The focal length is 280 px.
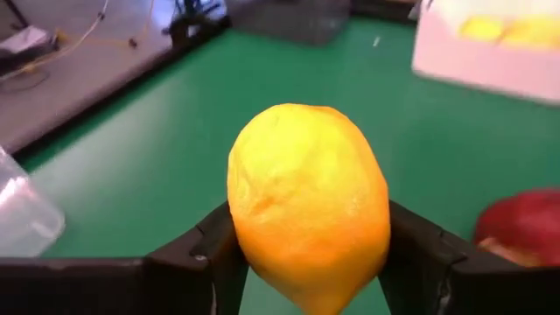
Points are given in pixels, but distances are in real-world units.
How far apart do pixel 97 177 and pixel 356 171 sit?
0.30 meters

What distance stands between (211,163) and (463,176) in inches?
9.65

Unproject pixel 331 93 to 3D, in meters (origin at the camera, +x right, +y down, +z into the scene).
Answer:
(0.064, -0.088, 0.370)

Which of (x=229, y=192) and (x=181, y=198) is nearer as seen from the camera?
(x=229, y=192)

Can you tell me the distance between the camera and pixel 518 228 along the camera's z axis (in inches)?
6.25

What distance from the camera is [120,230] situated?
9.64 inches

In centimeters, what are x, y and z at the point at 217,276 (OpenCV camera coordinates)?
(-1.6, 2.9, 6.9)

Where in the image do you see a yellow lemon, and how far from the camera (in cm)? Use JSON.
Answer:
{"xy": [308, 206], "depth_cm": 7.3}

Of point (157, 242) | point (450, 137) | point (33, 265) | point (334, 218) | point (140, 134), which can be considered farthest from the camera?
point (140, 134)

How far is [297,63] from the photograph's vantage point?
43.1 centimetres

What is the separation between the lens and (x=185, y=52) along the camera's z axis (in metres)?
0.48

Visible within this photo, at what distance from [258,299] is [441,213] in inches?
6.44

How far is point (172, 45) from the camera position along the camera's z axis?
1.541 ft

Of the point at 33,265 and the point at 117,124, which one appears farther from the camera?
the point at 117,124

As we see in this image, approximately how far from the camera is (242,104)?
367 mm

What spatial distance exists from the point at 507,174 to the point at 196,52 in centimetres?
46.3

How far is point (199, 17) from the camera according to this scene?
0.49 metres

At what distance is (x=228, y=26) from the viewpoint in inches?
20.68
